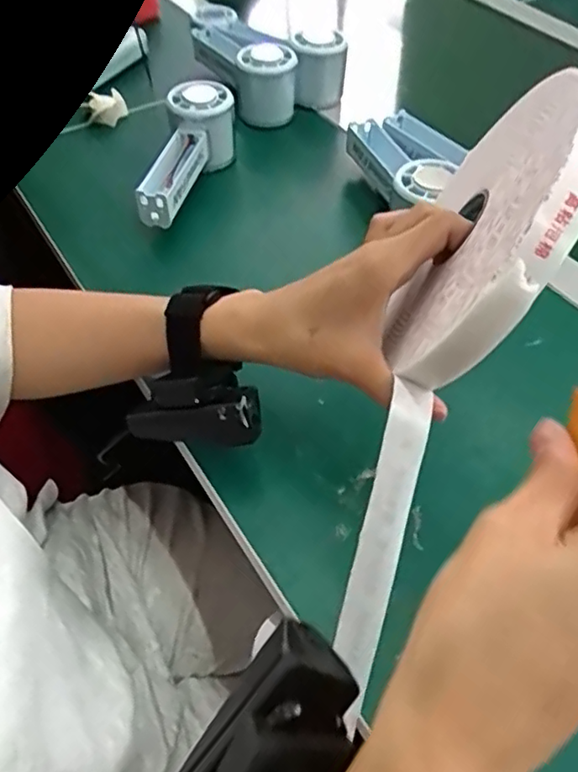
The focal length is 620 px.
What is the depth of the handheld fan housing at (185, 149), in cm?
52.4
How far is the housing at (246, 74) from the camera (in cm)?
63.1
